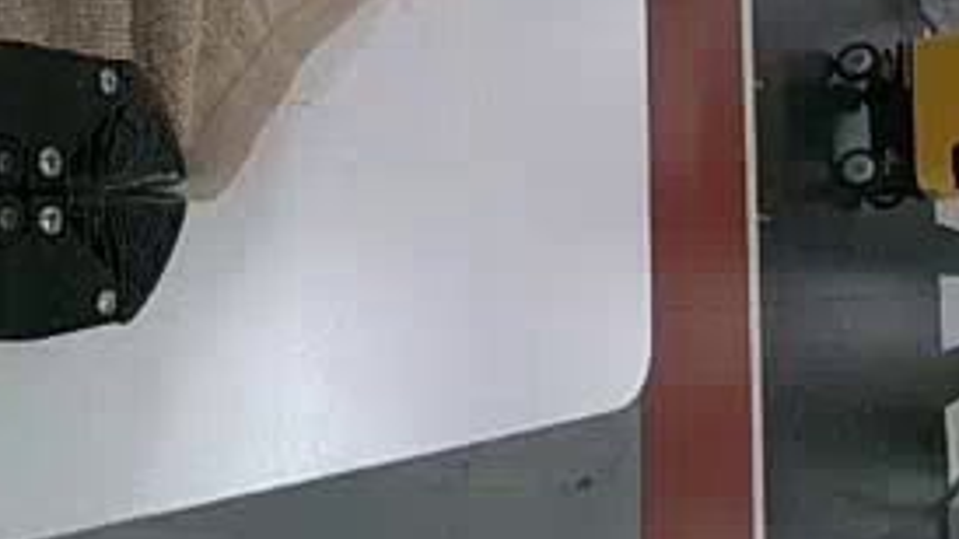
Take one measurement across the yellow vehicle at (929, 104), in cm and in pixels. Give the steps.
Actual span ~ 71.0 cm
Opposite edges: (926, 40), (935, 194)
Apparent span = sqrt((935 - 926)**2 + (194 - 40)**2) = 154 px
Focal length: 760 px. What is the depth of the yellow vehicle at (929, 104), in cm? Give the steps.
Distance = focal length * actual span / apparent span = 760 * 71.0 / 154 = 350.4 cm
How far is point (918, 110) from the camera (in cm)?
346.3
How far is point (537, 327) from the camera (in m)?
0.379
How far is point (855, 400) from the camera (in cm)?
374.5
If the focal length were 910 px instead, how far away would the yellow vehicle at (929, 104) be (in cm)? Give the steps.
Distance = focal length * actual span / apparent span = 910 * 71.0 / 154 = 419.5 cm
